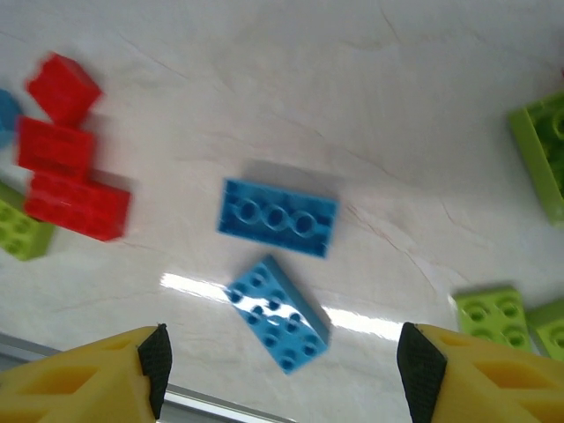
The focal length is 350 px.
Query: If the arm swaps the places of the green brick at (490, 315) and the blue block at (263, 213), which way does the green brick at (490, 315) travel in the image, left or right?
Result: left
Query: Suppose the blue block at (263, 213) and the green brick at (490, 315) switched positions. On which side of the blue block at (263, 213) would the green brick at (490, 315) then be, right or left?
Result: left
Query: If the image is covered over from the bottom upward, is the blue block at (263, 213) hidden before the green brick at (490, 315)?
Result: no
